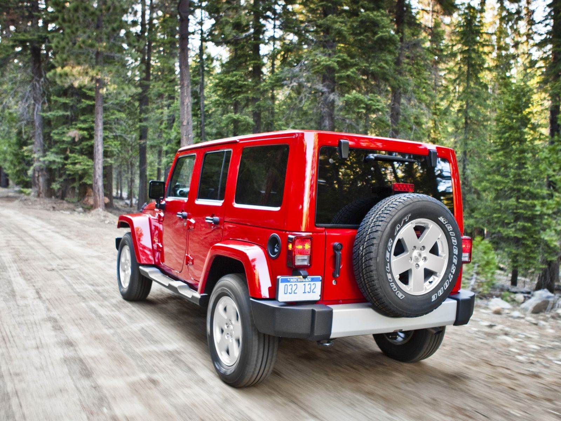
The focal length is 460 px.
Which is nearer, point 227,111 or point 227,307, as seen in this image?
point 227,307

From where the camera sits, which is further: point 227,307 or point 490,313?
point 490,313

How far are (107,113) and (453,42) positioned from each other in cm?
1794

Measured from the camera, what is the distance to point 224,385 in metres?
3.67

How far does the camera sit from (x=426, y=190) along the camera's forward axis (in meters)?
3.96

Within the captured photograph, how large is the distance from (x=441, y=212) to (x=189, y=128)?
13.3 metres

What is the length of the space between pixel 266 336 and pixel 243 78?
1605cm

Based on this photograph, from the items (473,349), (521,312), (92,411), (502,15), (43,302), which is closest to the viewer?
(92,411)

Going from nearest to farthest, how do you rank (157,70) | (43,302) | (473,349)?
(473,349), (43,302), (157,70)

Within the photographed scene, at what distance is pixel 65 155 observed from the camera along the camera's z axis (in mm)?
25281

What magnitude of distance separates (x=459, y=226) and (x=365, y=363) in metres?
1.54

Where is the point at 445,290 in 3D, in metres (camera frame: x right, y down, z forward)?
(1.24, 0.60, 3.45)

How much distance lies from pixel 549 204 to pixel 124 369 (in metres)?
11.0

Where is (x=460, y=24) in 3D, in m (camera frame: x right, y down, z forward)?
(8.04, -8.29, 20.42)

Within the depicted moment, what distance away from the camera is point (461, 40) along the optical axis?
67.8 ft

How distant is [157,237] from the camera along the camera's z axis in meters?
5.72

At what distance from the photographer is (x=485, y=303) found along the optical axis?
25.2 feet

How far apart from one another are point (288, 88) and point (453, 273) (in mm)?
13559

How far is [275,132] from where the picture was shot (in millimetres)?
3723

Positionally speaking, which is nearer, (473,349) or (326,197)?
(326,197)

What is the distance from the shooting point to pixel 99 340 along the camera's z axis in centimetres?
460

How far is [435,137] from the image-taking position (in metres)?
25.8

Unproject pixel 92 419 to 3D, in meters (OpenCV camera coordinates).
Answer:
(-1.26, 1.39, 3.06)
